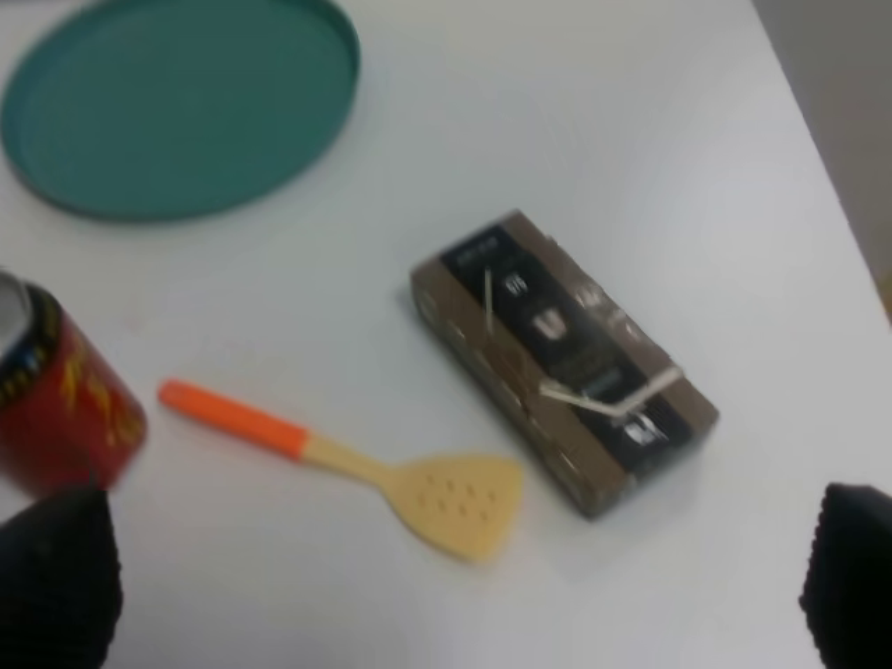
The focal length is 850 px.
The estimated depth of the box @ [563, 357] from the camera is 38.0 centimeters.
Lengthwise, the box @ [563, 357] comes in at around 14.3 centimeters.
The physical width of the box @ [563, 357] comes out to 7.2 centimeters.
